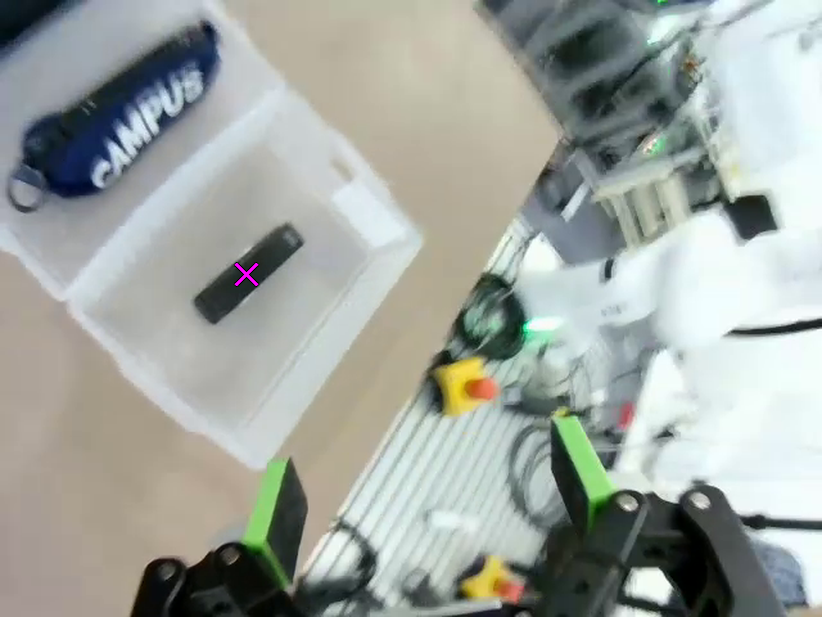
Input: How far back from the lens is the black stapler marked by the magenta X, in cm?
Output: Approx. 41cm.
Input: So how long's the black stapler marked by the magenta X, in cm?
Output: Approx. 12cm.
